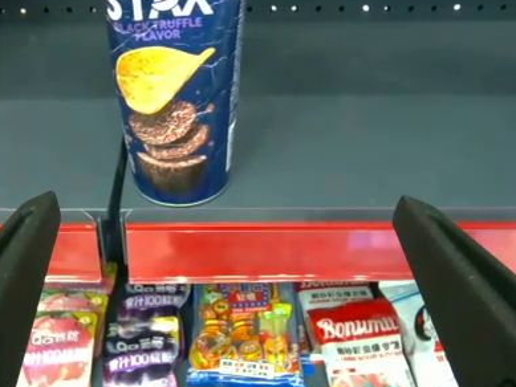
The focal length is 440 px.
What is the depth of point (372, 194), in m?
0.28
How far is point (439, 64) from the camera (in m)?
0.41
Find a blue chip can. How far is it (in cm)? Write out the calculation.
Position in the image: (171, 89)
Edges: (118, 94), (236, 94)
Span in the image = 236 - 118 = 118 px
Real span: about 6.4 cm
Distance = focal length * real span / span in the image = 440 * 6.4 / 118 = 23.9 cm
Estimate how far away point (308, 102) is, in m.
0.36
